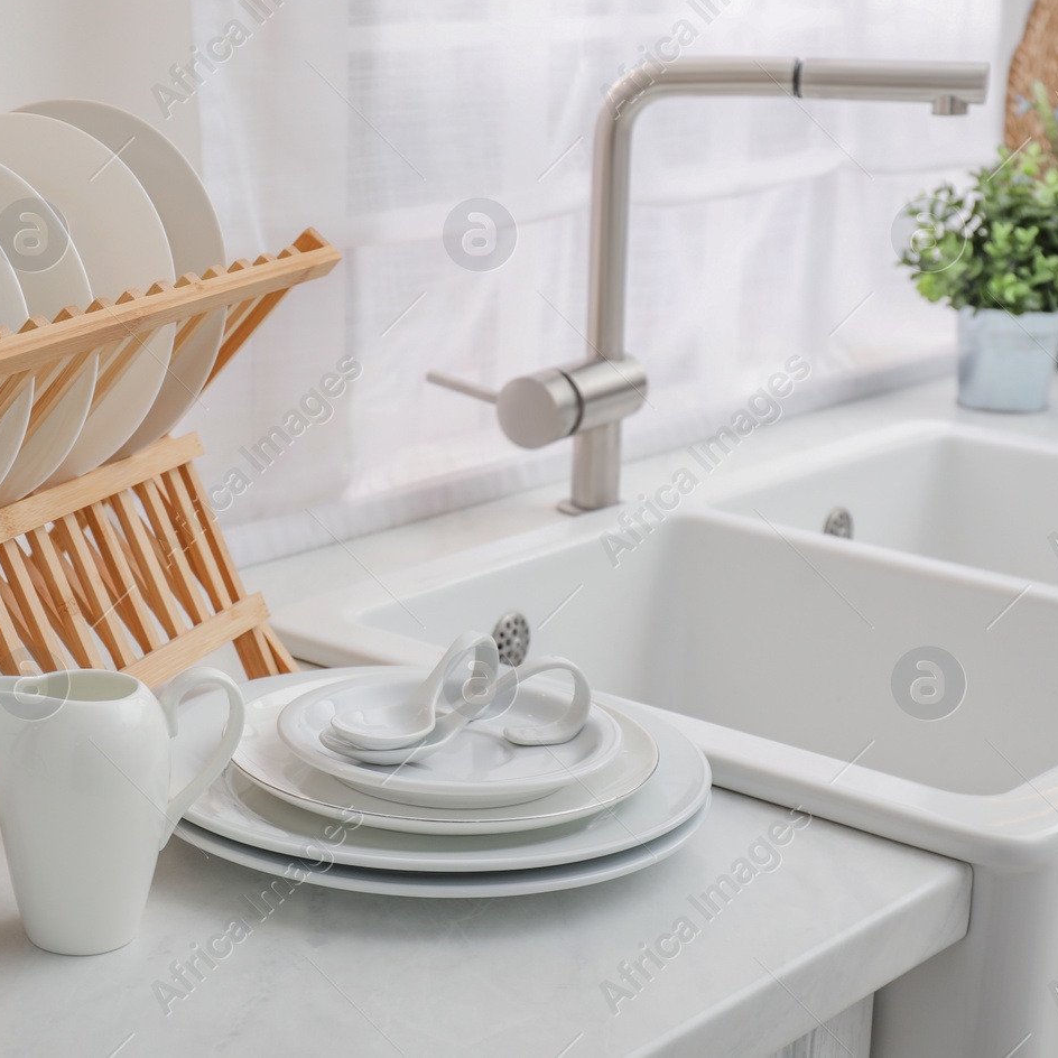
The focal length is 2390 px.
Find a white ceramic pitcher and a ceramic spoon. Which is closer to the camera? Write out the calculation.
White ceramic pitcher: at (86, 794), depth ≈ 108.1 cm
Ceramic spoon: at (417, 704), depth ≈ 126.1 cm
Depths: 108.1 < 126.1
Closer to the camera: white ceramic pitcher
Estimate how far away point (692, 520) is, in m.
1.710
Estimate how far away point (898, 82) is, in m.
1.490
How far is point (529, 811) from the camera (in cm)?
116.1
